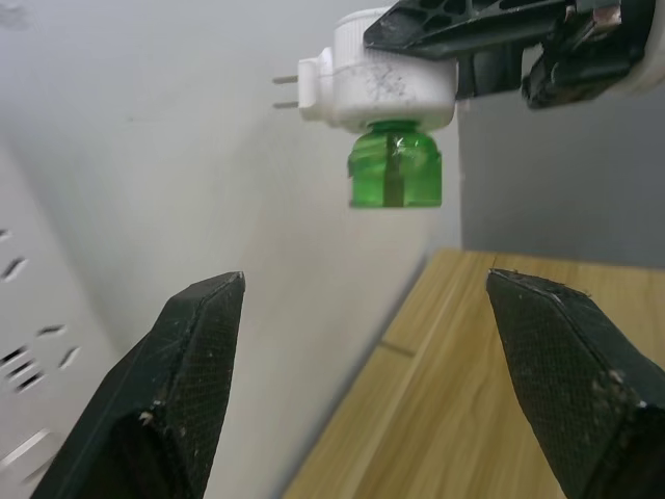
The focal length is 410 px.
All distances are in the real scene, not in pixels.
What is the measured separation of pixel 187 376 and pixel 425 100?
12.0cm

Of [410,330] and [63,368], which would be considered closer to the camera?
[63,368]

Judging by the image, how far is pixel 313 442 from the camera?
38.4 centimetres

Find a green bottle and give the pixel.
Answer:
[395,175]

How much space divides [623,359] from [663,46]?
12.1 centimetres

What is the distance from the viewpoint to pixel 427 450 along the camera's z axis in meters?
0.373

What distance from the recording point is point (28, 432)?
0.498 feet

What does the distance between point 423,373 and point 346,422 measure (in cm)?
10.2

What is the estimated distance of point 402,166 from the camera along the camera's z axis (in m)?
0.154

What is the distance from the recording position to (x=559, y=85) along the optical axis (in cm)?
14.4

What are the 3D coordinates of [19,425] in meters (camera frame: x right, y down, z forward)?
(-0.115, 0.065, 0.149)

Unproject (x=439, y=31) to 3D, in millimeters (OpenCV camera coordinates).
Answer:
(36, -72, 134)

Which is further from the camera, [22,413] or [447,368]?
[447,368]

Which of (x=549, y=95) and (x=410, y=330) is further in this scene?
(x=410, y=330)

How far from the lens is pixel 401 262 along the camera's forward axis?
1.742ft

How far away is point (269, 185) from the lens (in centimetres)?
30.3

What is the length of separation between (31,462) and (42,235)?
0.284 ft

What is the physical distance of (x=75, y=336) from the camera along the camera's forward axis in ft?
0.530
